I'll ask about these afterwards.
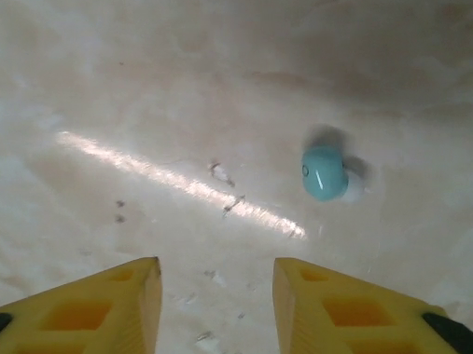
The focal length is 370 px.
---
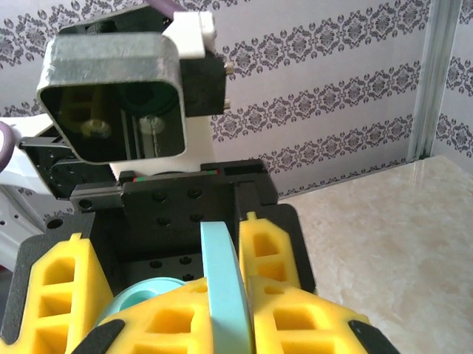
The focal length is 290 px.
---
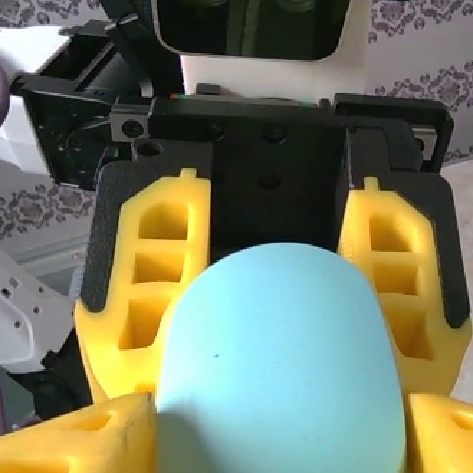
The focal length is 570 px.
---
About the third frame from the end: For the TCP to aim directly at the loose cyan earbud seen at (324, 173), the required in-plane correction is 4.0 cm right and 0.1 cm up.
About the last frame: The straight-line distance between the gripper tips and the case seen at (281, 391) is 0.8 cm.
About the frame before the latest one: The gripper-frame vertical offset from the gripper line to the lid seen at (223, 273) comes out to 1.7 cm up.
